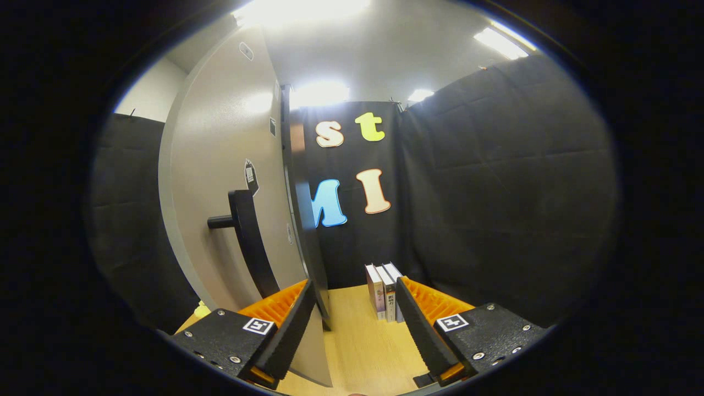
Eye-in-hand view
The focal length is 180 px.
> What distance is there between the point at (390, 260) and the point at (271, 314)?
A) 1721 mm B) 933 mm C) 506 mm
B
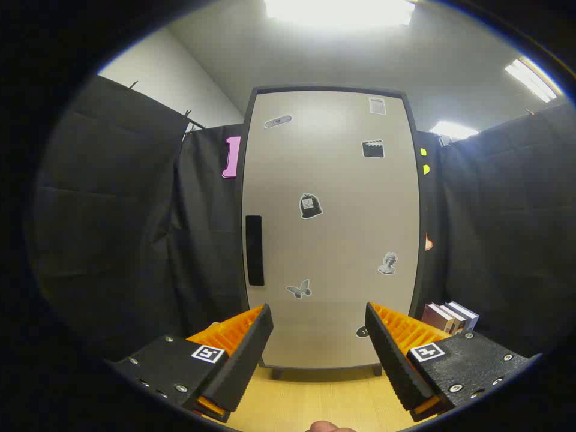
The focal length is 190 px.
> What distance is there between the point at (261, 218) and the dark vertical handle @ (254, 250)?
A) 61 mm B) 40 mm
A
